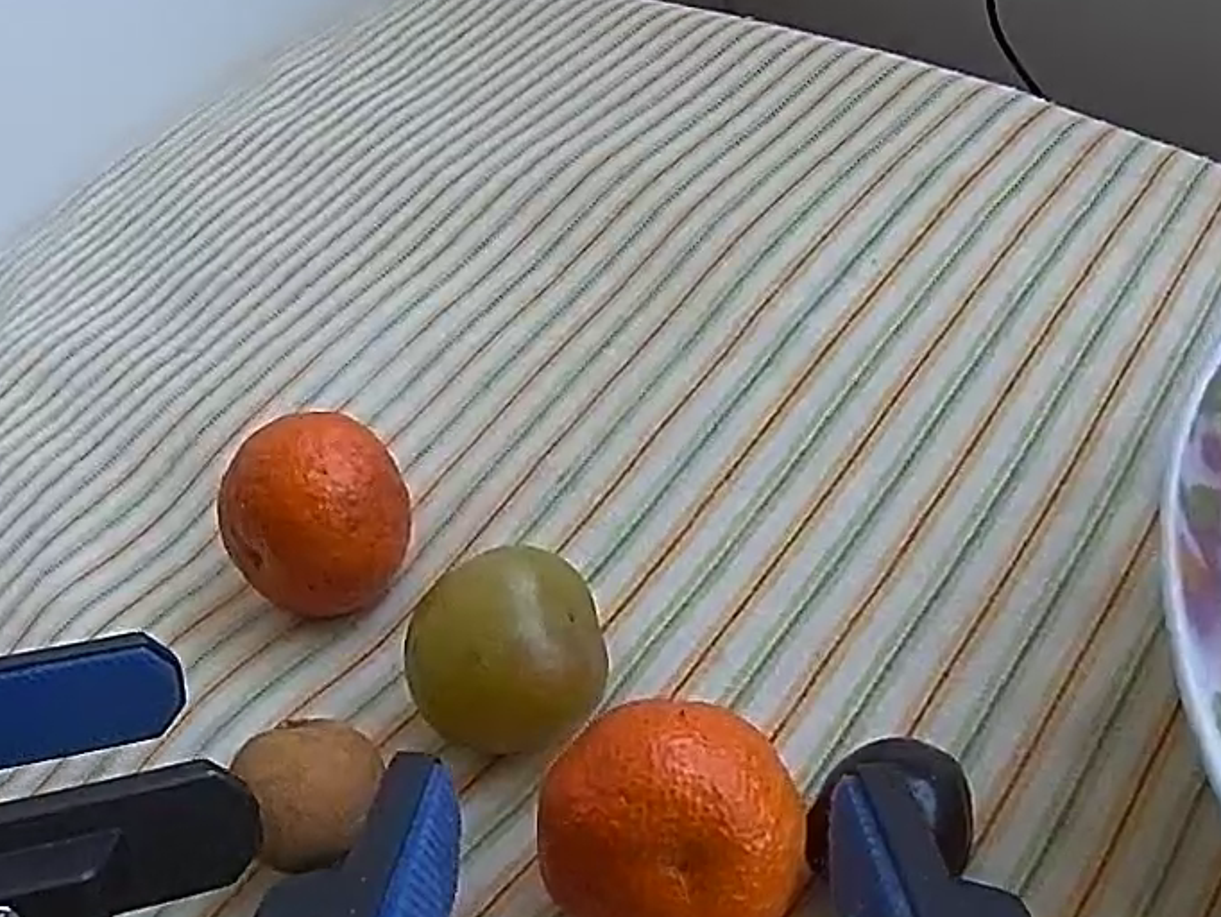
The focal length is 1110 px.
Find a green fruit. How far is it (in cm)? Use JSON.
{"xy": [500, 643], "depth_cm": 17.0}
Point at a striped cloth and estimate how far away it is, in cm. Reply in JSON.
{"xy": [828, 344], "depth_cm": 23.0}
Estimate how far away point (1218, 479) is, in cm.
15.5
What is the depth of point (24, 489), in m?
0.26
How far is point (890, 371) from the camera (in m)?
0.22
